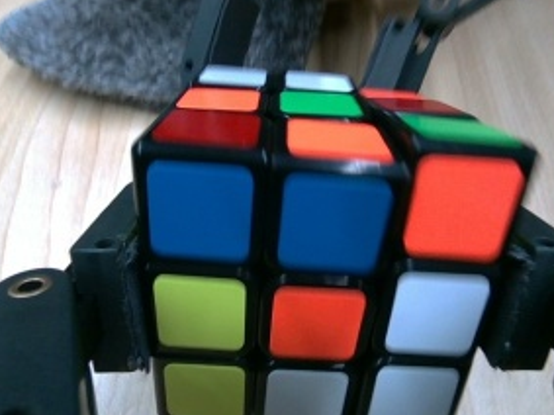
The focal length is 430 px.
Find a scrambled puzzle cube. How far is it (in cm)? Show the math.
Pixel: (329, 192)
Edges: (140, 239), (499, 261)
Size in the image = √((499 − 140)² + (261 − 239)²) = 360 px
True size ≈ 5.6 cm
Depth = focal length × true size / size in the image = 430 × 5.6 / 360 = 6.7 cm
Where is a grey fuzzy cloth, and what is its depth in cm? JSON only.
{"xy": [96, 38], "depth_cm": 17.9}
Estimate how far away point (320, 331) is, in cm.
7.0
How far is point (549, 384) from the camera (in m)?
0.123
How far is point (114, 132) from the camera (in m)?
0.186
